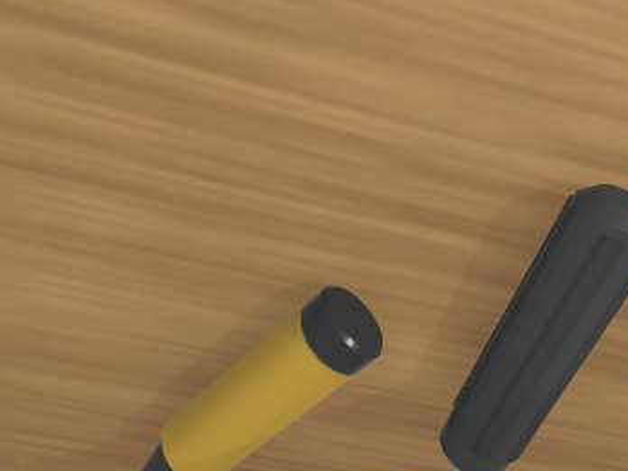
> How far away does the screwdriver located at (547, 331) sit from the point where this was shot? (Unit: cm) Tell me briefly.
Roughly 12.9 cm.
> Is it the case that the surface at (361, 36) is closer to the camera than the marker located at (262, 394)? Yes or no?
Yes.
> How much distance separates the camera from the surface at (507, 240)? (Unit: cm) Tell me briefly.
I'd say 13.9 cm.
